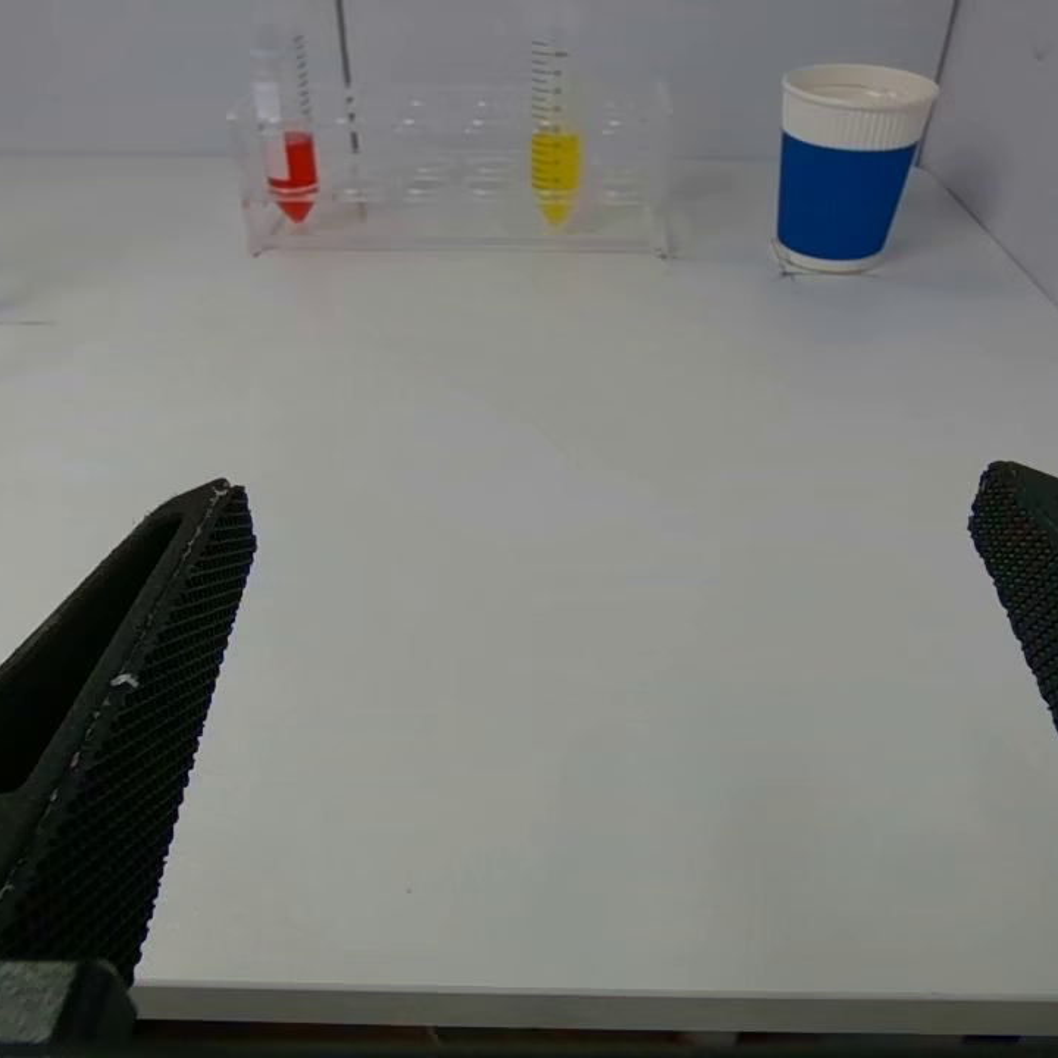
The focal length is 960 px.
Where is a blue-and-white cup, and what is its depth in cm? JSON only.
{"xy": [855, 108], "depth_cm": 45.9}
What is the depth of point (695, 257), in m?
0.54
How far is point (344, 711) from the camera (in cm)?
27.8
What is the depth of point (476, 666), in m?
0.29
